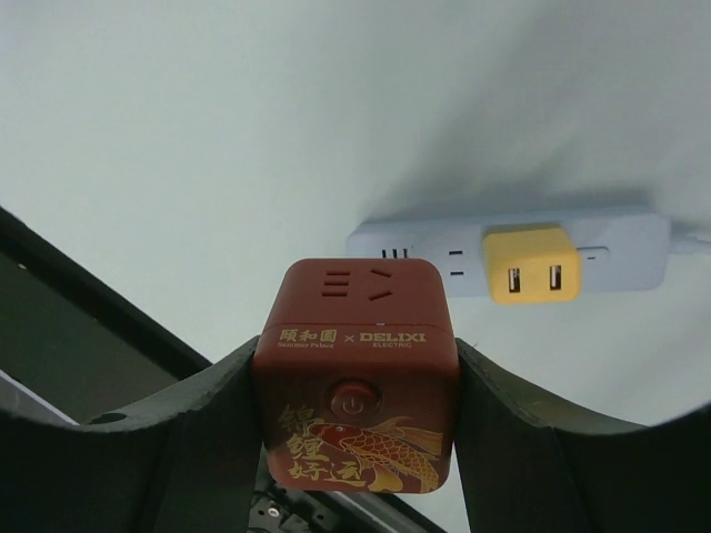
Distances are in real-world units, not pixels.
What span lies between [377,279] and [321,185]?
0.473 ft

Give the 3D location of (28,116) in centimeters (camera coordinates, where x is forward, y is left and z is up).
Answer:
(29.5, 22.8, 10.6)

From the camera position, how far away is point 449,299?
286 millimetres

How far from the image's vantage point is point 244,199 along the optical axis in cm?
28.6

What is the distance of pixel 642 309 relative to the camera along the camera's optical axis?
0.846ft

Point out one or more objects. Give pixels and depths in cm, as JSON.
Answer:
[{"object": "pale blue power strip", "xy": [433, 240], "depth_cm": 24.8}, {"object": "yellow adapter", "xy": [531, 264], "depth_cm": 19.1}, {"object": "red cube plug", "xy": [356, 344], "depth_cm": 11.3}]

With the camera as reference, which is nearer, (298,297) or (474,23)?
(298,297)

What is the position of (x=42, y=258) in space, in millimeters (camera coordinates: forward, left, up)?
(349, 258, 9)

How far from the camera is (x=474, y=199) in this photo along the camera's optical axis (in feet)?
0.826

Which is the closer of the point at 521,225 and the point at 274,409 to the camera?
the point at 274,409

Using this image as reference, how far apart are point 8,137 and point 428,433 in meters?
0.357

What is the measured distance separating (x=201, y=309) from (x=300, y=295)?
9.07 inches

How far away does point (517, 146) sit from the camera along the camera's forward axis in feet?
0.773

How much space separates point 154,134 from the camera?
28.0 centimetres

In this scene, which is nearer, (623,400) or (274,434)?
(274,434)

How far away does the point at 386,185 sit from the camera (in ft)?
0.856

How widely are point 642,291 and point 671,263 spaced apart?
21 mm

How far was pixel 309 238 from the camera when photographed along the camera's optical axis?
0.288m
